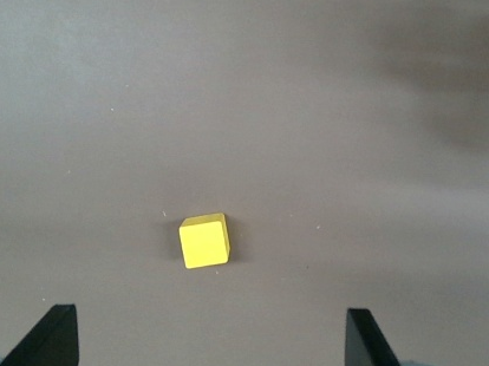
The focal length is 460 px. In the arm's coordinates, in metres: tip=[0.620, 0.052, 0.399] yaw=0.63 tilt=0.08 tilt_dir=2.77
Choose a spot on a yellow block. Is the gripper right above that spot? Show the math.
Yellow block: at (204, 242)
Spot straight below the gripper: (248, 185)
Gap right in the picture ~ -0.048 m
Gap up in the picture ~ -0.059 m
Picture right, in the arm's axes = (cos(yaw), sin(yaw)) = (cos(0.63), sin(0.63)) = (0.808, 0.589)
Picture up, in the arm's axes = (-sin(yaw), cos(yaw)) = (-0.589, 0.808)
Move = gap right * picture right + gap up * picture up = -0.048 * (0.808, 0.589) + (-0.059) * (-0.589, 0.808) = (-0.004, -0.076) m
Target = tip + move = (0.620, 0.052) + (-0.004, -0.076) = (0.616, -0.024) m
Distance to move = sqrt((-0.004)**2 + (-0.076)**2) = 0.076 m
Lined up (within 0.02 m)? 0.076 >= 0.02, so no
